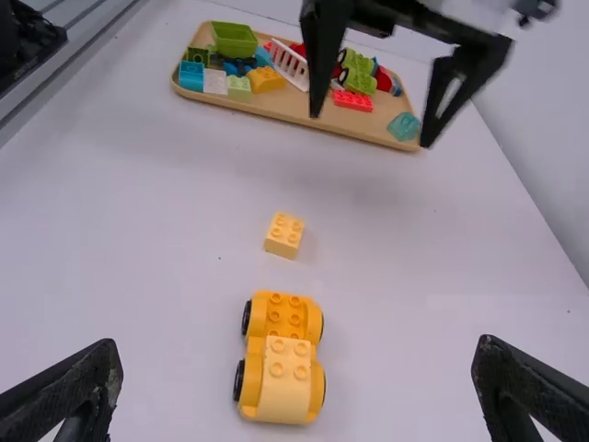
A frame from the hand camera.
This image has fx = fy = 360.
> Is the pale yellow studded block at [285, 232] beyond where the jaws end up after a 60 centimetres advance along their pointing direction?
no
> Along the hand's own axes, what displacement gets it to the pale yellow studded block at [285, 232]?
left: 1.1 centimetres; down: 8.2 centimetres; forward: 23.3 centimetres
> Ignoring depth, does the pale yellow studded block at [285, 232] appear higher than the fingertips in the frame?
yes
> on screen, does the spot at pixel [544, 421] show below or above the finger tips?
below
